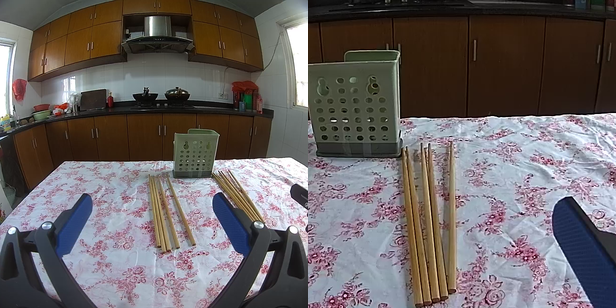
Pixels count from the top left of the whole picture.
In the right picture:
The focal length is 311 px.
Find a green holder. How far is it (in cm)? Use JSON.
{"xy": [352, 104], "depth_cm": 41.8}
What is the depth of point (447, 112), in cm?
170.4
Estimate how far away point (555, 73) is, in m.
1.623
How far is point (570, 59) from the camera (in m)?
1.592
